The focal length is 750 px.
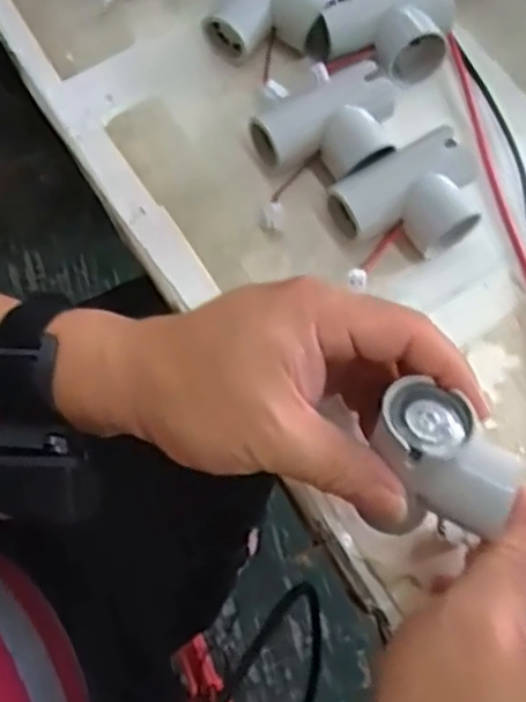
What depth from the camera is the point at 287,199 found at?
15.19 inches

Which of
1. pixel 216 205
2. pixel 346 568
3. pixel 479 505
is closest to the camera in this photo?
pixel 479 505

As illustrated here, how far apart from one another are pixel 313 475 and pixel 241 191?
0.559 ft

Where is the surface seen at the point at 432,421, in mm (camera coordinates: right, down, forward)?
(63, 25, 293)

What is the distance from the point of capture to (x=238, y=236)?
39.2 cm

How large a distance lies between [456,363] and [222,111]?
0.663ft

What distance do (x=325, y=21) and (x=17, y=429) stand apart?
0.896 feet

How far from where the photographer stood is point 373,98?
397 mm

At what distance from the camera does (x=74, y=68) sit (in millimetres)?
416

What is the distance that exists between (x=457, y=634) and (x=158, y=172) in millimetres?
259

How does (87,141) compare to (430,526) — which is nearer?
(430,526)

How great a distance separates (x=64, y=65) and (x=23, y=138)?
87.1cm

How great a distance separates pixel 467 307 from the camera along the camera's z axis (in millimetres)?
393

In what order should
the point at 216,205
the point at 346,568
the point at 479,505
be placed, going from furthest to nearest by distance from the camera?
the point at 216,205 → the point at 346,568 → the point at 479,505

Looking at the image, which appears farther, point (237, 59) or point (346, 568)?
point (237, 59)

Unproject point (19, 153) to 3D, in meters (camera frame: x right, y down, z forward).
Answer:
(-0.418, -0.340, 1.217)

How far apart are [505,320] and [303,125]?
145mm

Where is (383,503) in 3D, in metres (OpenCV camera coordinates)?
(0.045, 0.056, 0.298)

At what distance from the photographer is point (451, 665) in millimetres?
280

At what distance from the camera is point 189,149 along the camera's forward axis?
0.40m

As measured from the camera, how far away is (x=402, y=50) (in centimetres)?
40.2

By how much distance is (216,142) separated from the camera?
0.40 m

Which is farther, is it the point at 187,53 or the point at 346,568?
the point at 187,53
